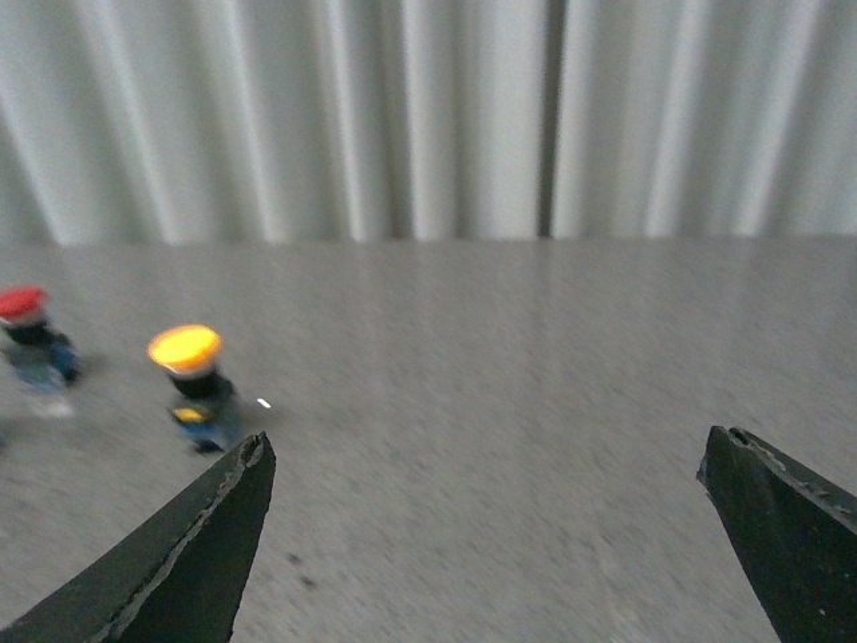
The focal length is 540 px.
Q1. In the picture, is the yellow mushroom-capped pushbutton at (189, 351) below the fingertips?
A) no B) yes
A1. A

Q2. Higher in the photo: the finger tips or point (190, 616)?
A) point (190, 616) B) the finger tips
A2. B

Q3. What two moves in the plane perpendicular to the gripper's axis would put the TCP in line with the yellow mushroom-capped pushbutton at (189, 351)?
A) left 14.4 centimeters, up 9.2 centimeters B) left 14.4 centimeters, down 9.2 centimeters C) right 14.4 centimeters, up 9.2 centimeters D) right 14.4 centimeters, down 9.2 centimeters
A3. B

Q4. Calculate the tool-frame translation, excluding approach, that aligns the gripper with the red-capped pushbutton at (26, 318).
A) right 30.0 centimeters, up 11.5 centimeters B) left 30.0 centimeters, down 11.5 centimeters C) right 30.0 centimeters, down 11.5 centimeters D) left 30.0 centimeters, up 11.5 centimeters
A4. B

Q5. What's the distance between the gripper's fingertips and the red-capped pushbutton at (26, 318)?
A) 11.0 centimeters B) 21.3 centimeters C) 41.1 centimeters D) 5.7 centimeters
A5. C

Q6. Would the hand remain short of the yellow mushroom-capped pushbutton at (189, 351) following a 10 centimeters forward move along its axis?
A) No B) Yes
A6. B

